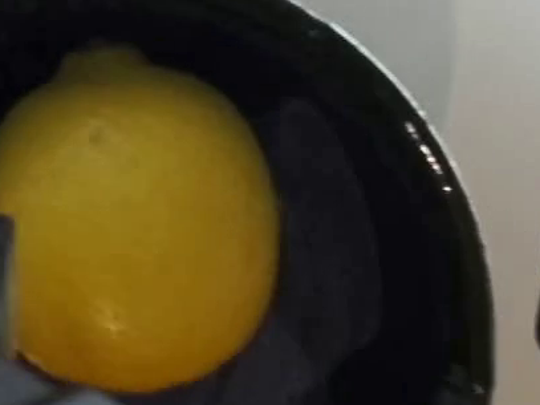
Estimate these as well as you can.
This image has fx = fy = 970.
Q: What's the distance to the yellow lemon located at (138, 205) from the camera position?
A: 204 mm
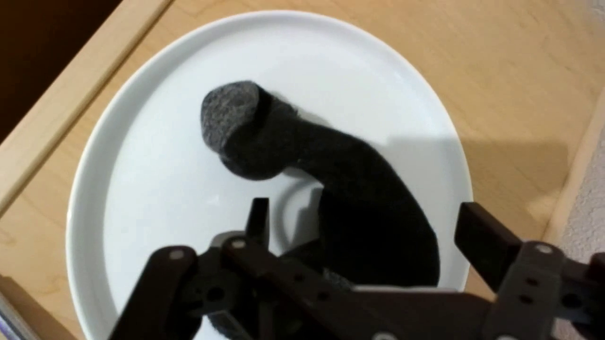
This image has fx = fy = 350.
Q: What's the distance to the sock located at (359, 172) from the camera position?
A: 163 mm
